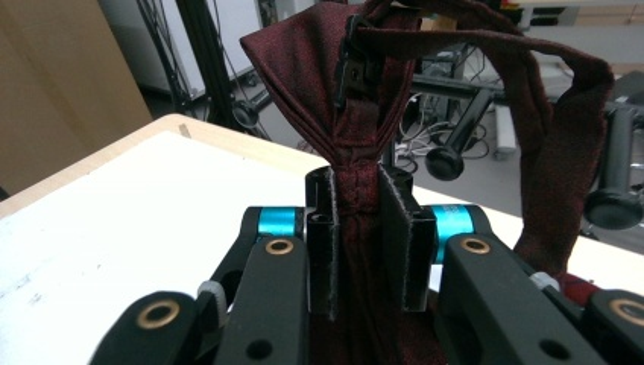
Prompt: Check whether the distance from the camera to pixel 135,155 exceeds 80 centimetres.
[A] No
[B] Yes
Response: A

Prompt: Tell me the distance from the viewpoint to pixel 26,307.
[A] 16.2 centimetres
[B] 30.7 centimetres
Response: B

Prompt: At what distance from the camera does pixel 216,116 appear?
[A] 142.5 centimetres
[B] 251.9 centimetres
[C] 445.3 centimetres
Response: A

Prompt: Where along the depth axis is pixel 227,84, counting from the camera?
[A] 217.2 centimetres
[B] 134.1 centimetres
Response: B

